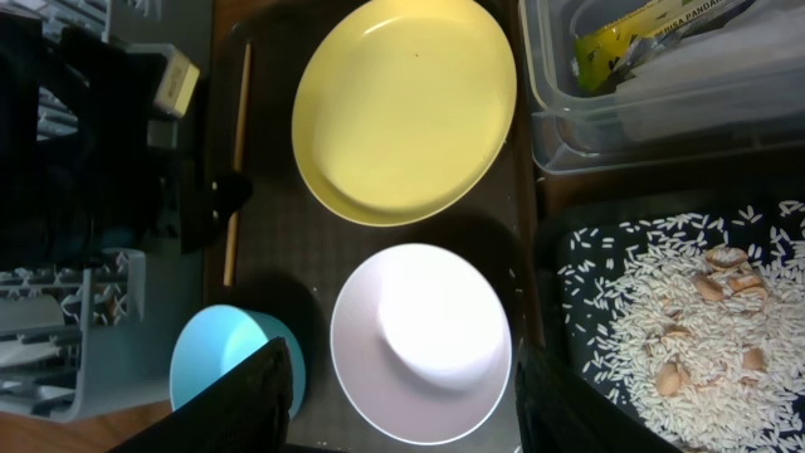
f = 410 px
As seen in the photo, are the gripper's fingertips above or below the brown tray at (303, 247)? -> Below.
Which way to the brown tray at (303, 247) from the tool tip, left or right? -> Left.
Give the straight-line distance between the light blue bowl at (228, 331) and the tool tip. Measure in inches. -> ~12.0 in.
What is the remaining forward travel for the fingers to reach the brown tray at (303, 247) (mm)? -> ~239 mm.
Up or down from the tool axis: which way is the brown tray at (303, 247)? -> Down.
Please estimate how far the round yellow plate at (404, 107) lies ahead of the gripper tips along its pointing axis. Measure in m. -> ~0.259 m.
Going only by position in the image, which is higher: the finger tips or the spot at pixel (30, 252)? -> The spot at pixel (30, 252).
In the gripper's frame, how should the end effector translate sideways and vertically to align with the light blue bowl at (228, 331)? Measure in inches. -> Left: 5.9 in, down: 6.3 in.
